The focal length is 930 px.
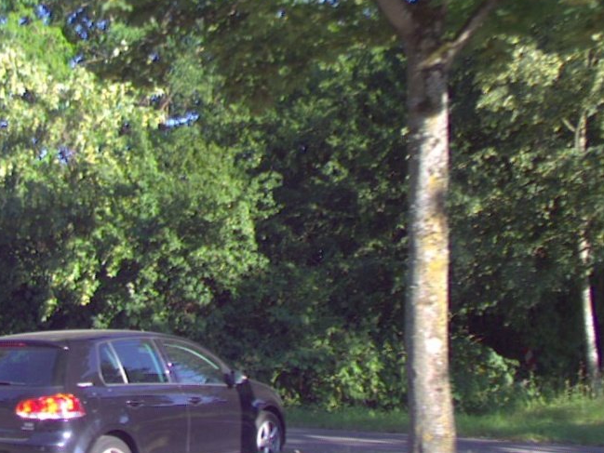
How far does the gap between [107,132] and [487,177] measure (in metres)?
6.88

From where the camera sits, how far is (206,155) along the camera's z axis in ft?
61.3

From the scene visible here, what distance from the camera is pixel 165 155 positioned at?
64.2ft

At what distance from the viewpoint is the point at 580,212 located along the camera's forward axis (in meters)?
13.9

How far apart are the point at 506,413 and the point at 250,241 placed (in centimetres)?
557

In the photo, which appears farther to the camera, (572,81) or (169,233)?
(169,233)

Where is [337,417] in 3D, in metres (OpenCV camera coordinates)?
(0.48, 2.69, 13.84)

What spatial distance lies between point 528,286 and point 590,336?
198 cm

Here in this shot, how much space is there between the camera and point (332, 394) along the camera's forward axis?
48.3 feet

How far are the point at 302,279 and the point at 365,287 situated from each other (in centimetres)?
108

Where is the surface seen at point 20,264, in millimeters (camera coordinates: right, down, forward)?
(-5976, 740, 19316)

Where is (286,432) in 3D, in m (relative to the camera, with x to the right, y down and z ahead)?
(-0.17, 2.09, 9.87)

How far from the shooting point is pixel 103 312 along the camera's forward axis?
688 inches

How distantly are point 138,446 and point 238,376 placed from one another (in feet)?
5.71

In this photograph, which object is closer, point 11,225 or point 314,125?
point 314,125

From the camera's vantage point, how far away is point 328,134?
745 inches

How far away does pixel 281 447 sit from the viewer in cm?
964

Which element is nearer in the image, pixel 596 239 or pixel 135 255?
pixel 596 239

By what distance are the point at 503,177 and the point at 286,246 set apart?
4141mm

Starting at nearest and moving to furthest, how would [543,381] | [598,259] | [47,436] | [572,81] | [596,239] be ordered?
1. [47,436]
2. [598,259]
3. [572,81]
4. [596,239]
5. [543,381]

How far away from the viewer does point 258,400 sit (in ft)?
30.8

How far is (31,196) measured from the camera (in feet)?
52.6

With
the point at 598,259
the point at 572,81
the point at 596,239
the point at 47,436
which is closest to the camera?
the point at 47,436
